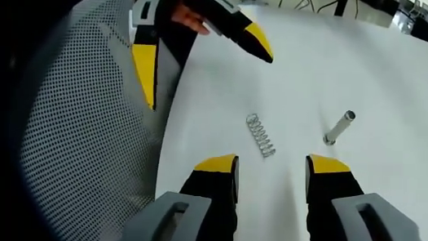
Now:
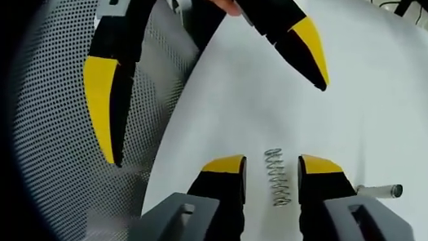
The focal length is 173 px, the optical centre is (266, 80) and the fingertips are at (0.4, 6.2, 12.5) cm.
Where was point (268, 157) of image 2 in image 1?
[250, 124]
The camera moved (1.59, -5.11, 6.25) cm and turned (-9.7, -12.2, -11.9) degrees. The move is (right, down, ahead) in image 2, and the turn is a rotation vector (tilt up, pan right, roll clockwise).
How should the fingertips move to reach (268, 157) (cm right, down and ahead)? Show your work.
In image 1: (250, 124)
Lens distortion: small
Without the rotation = (250, 124) rotated by (9.7, 12.2, 11.9) degrees = (281, 94)
Shift in y = 94 − 157 = -63 px
Pixels from centre = 94 − 80 = 14 px
Depth = (focal length × move down − pixels from centre × move ahead) ÷ shift = (173 × (-5.11) − 14 × 6.25) ÷ (-63) = (-884.03 − 87.5) ÷ (-63) = -971.53 ÷ (-63) = 15.4 cm
Right of the camera ≈ 0.2 cm
Down from the camera ≈ 7.2 cm
Offset = (right, down, depth) − fingertips = (0.2, 7.2, 15.4) − (0.4, 6.2, 12.5) = (-0.2, 1.0, 2.9) cm
Between the fingers? no
